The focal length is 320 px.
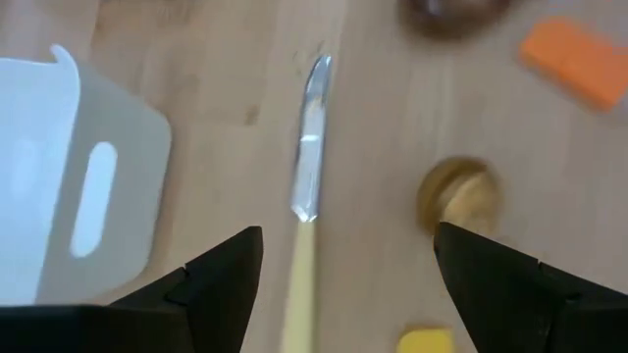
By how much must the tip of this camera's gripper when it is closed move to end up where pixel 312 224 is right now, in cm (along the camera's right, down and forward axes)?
(-1.3, 0.8, 8.5)

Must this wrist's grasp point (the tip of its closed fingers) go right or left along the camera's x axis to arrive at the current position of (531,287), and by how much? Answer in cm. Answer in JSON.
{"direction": "right", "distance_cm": 3.3}

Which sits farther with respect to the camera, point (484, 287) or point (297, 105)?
point (297, 105)

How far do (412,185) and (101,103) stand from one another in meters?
0.170

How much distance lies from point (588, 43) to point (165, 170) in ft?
0.864

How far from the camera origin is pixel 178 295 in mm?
62

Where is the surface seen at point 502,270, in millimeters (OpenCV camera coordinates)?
(43, 21, 72)

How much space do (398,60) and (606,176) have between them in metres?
0.131

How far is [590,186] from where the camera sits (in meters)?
0.170

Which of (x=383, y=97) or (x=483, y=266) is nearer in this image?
(x=483, y=266)

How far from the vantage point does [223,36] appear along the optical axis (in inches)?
8.52

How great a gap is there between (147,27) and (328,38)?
0.437 ft

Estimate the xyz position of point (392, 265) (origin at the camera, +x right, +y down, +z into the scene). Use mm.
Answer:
(44, 50, 184)

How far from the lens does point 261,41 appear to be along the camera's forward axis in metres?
0.211

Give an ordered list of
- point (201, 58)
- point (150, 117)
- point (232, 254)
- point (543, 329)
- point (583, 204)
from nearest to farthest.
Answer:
point (543, 329)
point (232, 254)
point (583, 204)
point (150, 117)
point (201, 58)

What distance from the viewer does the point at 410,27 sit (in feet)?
0.639

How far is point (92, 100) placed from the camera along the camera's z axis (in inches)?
5.83

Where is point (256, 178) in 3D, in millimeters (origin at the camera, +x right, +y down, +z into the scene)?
(-38, 0, 203)

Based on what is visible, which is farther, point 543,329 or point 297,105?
point 297,105

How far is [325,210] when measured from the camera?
0.194m

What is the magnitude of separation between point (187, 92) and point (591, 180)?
0.249 m

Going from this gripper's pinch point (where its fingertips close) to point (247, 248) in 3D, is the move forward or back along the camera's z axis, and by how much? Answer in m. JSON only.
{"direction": "back", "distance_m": 0.020}

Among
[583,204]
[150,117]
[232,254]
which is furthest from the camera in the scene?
[150,117]

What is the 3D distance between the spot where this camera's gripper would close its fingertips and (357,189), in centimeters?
8.4

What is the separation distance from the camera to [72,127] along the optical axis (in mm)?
138

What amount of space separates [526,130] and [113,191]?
23.0cm

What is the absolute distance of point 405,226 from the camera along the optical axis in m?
0.185
